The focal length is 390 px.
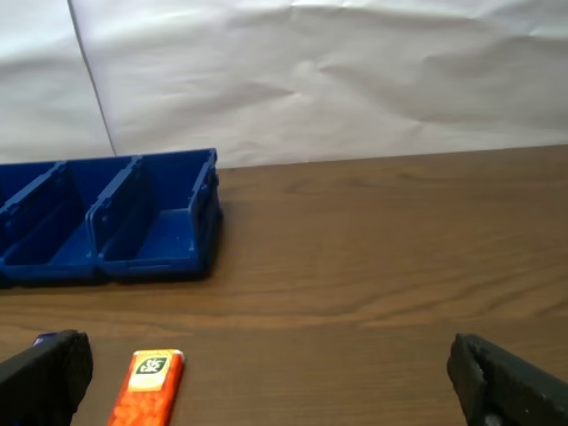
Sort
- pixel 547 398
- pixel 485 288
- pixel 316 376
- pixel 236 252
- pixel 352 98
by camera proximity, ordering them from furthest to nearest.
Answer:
pixel 352 98 > pixel 236 252 > pixel 485 288 > pixel 316 376 > pixel 547 398

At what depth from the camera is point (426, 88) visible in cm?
54.4

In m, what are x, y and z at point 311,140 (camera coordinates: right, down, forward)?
(0.041, -0.108, 0.579)

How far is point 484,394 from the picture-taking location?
0.280 feet

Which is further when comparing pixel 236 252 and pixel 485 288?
pixel 236 252

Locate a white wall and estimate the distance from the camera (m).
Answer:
(370,71), 0.531 m

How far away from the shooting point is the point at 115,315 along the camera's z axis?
34.9 cm

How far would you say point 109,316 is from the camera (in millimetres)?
348

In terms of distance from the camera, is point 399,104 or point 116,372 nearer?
point 116,372

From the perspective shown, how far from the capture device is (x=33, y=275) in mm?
366

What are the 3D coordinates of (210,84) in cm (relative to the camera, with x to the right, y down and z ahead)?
(-10.3, -17.9, 53.8)

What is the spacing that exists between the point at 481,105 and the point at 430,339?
393mm

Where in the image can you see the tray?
(64, 219)

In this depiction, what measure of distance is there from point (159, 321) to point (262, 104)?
33.8 centimetres

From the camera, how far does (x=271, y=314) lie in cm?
33.8

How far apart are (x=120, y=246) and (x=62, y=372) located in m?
0.33

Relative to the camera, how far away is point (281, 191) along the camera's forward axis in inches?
21.22

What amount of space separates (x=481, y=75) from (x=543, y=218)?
0.719 feet

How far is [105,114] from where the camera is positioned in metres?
0.56
